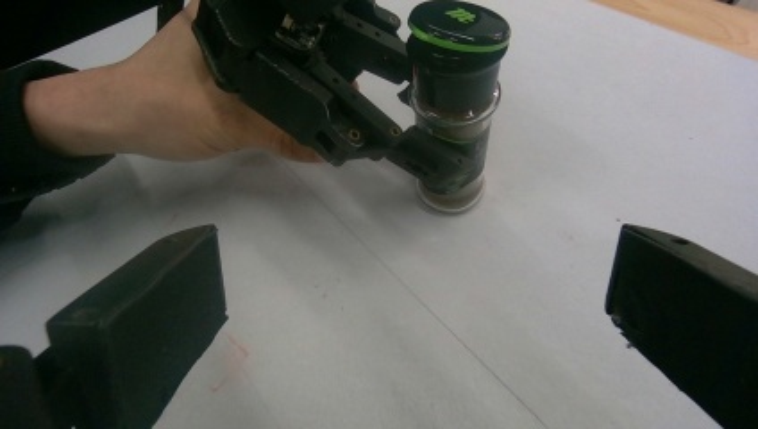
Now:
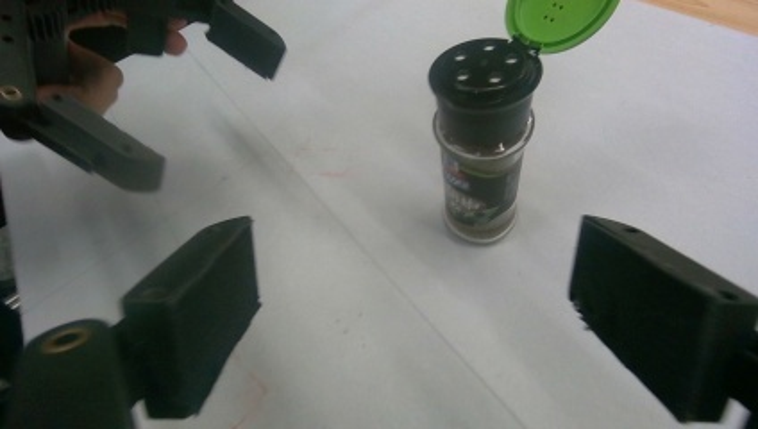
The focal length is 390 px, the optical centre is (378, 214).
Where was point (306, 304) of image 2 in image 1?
[285, 272]
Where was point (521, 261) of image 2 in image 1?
[488, 228]
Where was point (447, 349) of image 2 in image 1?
[422, 308]
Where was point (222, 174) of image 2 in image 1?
hidden
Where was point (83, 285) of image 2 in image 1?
[50, 261]
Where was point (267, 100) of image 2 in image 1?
hidden
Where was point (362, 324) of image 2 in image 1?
[340, 288]
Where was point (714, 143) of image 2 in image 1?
[654, 126]
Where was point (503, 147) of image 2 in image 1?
[472, 114]
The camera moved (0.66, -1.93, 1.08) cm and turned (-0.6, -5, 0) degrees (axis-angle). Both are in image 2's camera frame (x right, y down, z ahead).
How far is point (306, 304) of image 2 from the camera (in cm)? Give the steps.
Match in image 1: (285, 272)
Lens distortion: small
With the camera's turn undone = (285, 272) rotated by (0.6, 5, 0) degrees = (320, 267)
Shift in y = 267 - 304 = -37 px
Pixels from centre = 267 - 214 = 53 px
Depth = (focal length × move down - pixels from centre × move ahead) / shift = (390 × (-1.93) - 53 × 1.08) / (-37) = (-752.7 - 57.24) / (-37) = -809.94 / (-37) = 21.9 cm
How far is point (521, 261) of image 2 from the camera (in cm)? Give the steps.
Match in image 1: (488, 228)
Lens distortion: small
With the camera's turn undone = (488, 228) rotated by (0.6, 5, 0) degrees = (526, 224)
Shift in y = 224 - 261 = -37 px
Pixels from centre = 224 - 214 = 10 px
Depth = (focal length × move down - pixels from centre × move ahead) / shift = (390 × (-1.93) - 10 × 1.08) / (-37) = (-752.7 - 10.8) / (-37) = -763.5 / (-37) = 20.6 cm
